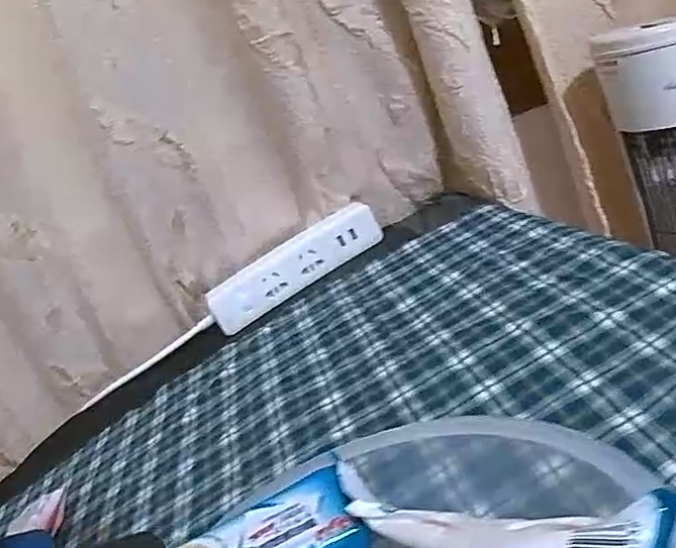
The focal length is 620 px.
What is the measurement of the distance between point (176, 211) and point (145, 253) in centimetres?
5.3

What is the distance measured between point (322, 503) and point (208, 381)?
0.323 m

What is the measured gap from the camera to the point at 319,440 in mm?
342

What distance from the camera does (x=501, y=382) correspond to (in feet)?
0.995

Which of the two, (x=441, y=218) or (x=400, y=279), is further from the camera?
(x=441, y=218)

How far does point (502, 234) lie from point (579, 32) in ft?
0.982

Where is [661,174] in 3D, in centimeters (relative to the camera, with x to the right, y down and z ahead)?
(32.4, -11.9, 58.1)

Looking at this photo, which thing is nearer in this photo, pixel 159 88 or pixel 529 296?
pixel 529 296

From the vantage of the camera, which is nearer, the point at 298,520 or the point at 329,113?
the point at 298,520

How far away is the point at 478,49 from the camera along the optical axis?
0.559 m

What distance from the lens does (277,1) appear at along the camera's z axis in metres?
0.551

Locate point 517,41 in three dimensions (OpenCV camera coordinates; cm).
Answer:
(17.4, -25.7, 61.7)

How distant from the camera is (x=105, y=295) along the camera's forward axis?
0.622 metres

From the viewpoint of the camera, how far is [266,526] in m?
0.227

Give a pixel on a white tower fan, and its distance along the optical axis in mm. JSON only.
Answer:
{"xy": [675, 140], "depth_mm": 546}

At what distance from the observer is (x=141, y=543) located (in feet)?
0.629

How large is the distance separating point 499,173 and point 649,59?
18.6cm

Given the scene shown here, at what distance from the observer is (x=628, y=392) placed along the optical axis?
9.69 inches
